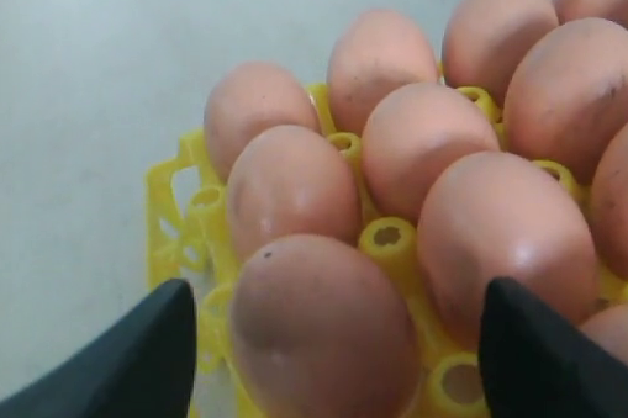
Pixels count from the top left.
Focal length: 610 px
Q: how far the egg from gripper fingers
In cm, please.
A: 0.7 cm
